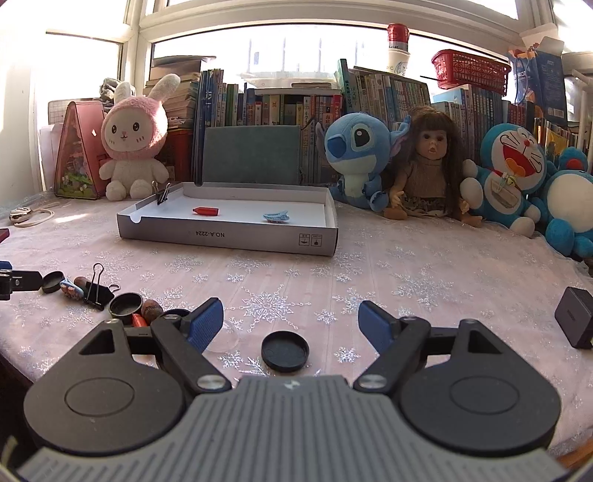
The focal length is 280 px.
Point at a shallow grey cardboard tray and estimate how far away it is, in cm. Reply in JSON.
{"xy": [200, 231], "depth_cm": 32.5}
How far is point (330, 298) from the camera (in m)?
0.251
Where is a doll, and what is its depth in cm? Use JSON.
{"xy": [429, 164], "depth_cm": 48.7}
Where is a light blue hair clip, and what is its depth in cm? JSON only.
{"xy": [281, 216], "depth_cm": 41.4}
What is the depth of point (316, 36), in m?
0.732
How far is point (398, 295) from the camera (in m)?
0.259
